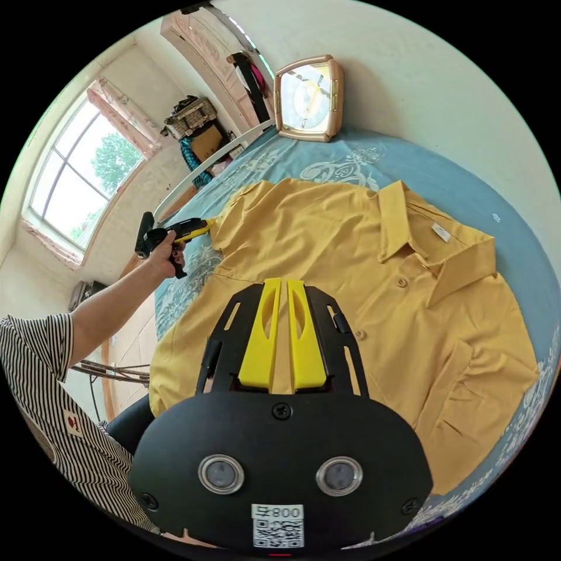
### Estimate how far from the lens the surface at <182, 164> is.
184.1 cm

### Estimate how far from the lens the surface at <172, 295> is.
41.5 cm

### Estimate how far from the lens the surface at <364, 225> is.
26.1 cm

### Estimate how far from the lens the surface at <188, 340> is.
30.9 cm

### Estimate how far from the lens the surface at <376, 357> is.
17.8 cm

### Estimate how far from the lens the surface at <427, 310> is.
17.0 cm

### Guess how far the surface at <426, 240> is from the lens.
20.5 cm

